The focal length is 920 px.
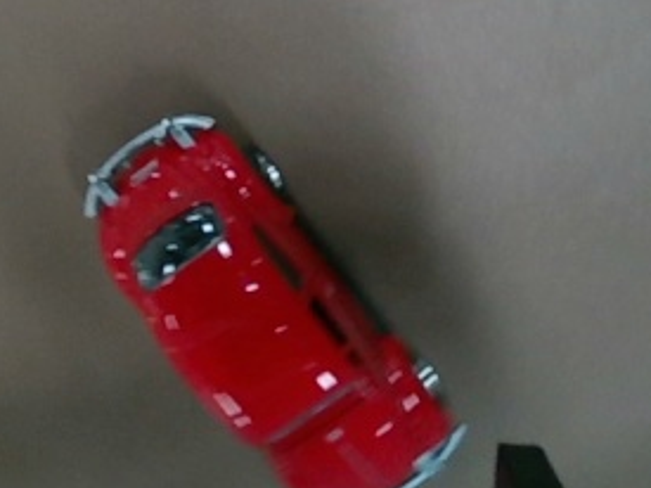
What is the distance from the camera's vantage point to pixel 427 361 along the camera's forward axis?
0.818ft

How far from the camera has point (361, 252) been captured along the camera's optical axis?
240mm

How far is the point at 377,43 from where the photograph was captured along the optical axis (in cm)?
22.3

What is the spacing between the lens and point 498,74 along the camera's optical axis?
22.6cm

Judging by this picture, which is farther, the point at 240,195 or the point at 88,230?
the point at 88,230

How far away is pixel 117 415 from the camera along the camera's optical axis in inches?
9.99

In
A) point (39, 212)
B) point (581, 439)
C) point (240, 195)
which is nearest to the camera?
point (240, 195)

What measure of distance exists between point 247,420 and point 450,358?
5.9 centimetres

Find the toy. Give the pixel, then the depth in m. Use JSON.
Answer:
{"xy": [263, 318], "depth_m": 0.214}

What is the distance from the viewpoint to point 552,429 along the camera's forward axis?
256mm

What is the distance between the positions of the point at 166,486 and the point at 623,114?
0.516 feet

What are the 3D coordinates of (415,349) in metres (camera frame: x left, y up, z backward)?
(-0.023, -0.027, -0.246)

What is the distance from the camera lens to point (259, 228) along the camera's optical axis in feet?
0.704

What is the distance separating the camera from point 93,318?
0.245m

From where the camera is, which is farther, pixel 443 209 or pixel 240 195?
pixel 443 209

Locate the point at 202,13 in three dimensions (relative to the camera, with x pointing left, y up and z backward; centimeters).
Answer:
(3.0, 5.7, -22.1)

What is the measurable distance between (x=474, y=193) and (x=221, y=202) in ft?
0.217
